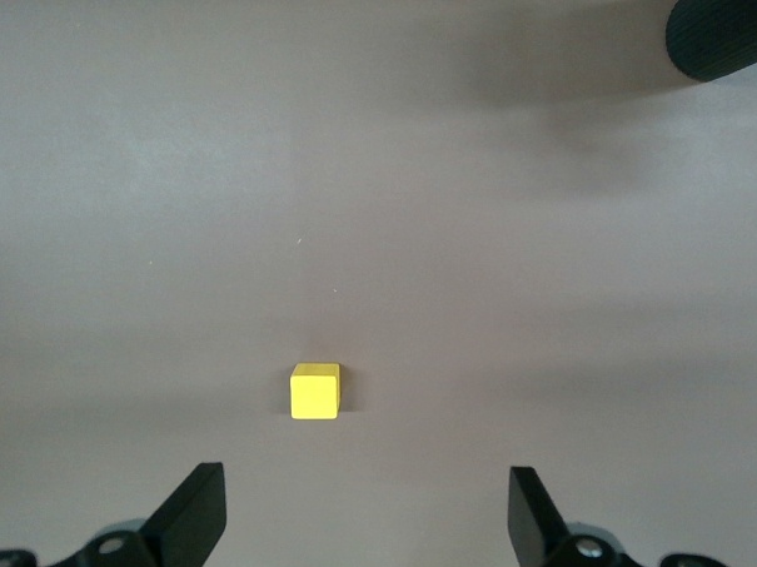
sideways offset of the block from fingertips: Left 84mm.
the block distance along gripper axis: 356mm.
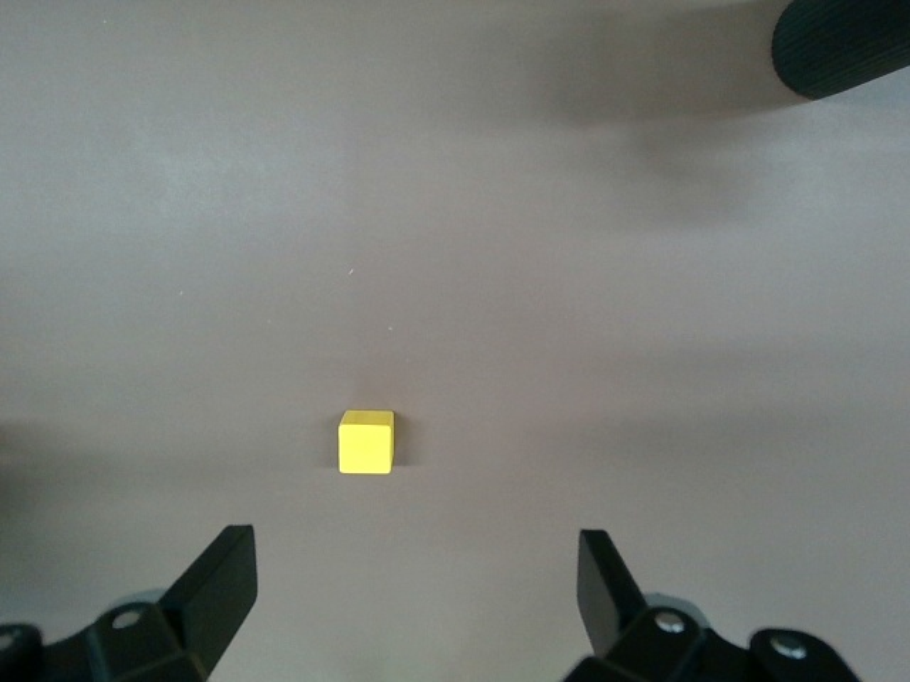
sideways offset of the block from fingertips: Left 74mm.
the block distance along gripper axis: 356mm.
